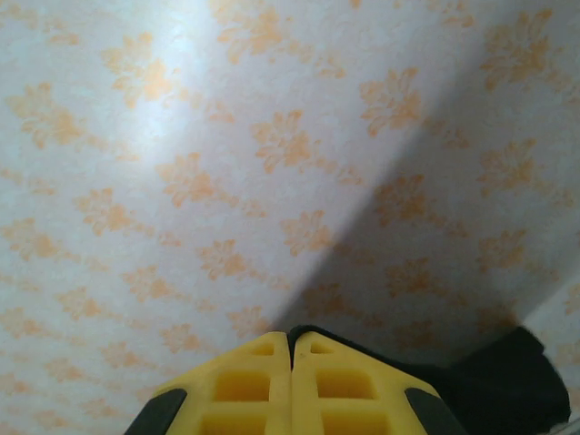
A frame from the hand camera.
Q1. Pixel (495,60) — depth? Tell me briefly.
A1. Depth: 10.1 inches.

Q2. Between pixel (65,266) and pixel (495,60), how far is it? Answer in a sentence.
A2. The distance is about 17.5 inches.

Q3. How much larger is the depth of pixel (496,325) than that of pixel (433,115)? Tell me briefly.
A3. Close to 4.9 inches.

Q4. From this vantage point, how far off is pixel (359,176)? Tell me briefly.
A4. Maybe 12.3 inches.

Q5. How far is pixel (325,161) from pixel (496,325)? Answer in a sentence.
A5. I get 11.3 inches.

